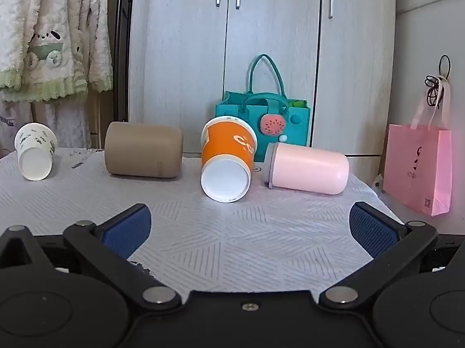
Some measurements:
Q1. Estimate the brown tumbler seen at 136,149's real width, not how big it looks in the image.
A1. 7.2 cm.

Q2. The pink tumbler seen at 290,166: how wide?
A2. 6.0 cm.

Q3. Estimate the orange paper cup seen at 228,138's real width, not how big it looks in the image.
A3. 6.6 cm.

